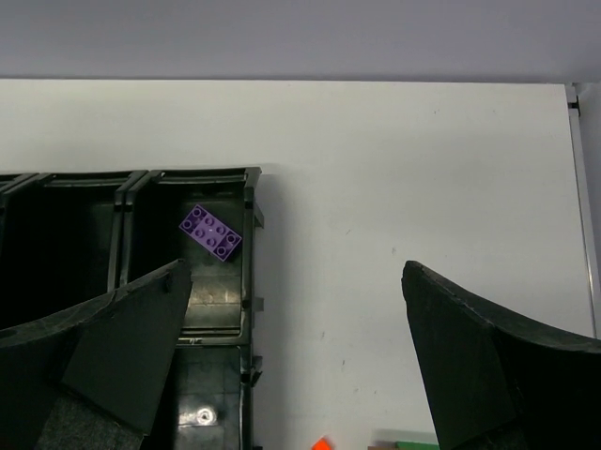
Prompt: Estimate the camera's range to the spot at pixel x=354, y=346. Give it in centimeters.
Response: 39.2 centimeters.

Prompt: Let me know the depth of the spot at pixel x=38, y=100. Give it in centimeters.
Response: 44.4 centimeters.

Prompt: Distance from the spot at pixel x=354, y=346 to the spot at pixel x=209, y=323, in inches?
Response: 6.1 inches.

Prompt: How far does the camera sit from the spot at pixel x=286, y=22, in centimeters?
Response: 35.5 centimeters.

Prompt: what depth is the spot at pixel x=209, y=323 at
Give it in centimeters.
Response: 39.2 centimeters.

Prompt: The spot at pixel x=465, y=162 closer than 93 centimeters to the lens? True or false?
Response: True.

